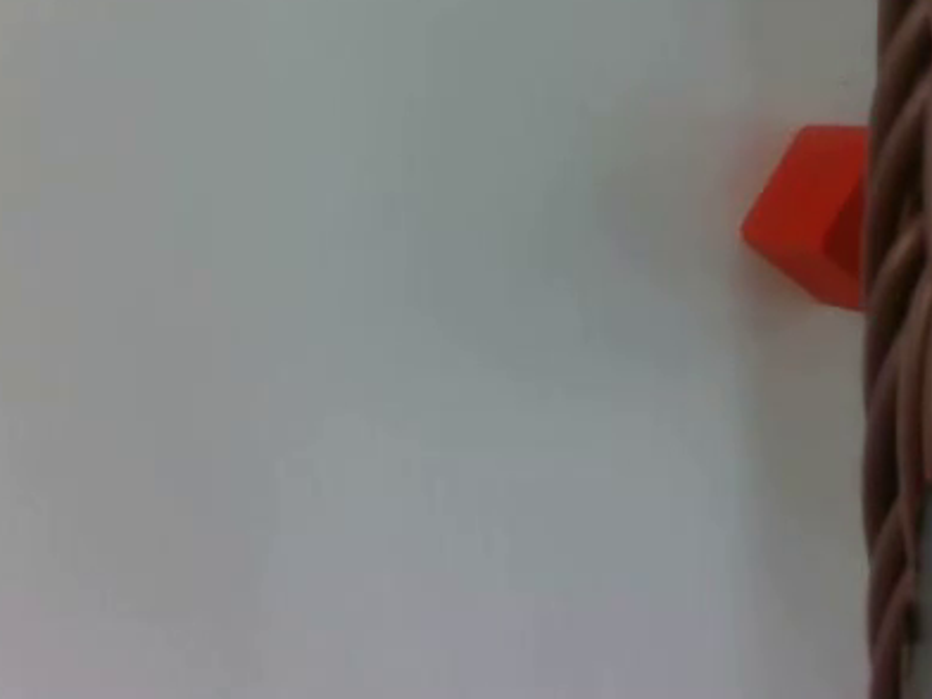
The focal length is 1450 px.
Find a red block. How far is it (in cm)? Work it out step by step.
Location: (800, 224)
Edge pixels: (800, 284), (807, 130)
Span in the image = √((807 - 800)² + (284 - 130)²) = 154 px
Actual span ≈ 3.4 cm
Distance = focal length × actual span / span in the image = 1450 × 3.4 / 154 = 32.0 cm
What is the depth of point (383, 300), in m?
0.29
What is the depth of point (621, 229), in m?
0.31
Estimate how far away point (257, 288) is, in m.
0.28
